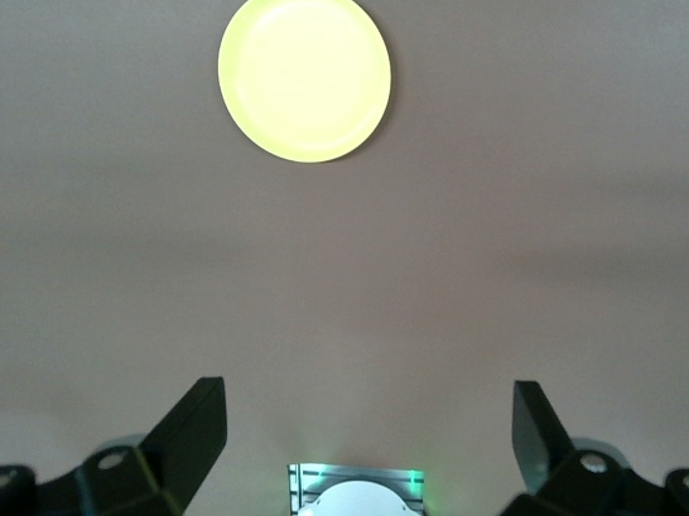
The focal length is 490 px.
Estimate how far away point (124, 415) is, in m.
0.688
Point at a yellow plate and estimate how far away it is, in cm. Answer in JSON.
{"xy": [304, 61], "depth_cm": 52.7}
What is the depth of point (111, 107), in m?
0.555
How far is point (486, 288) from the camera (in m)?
0.604
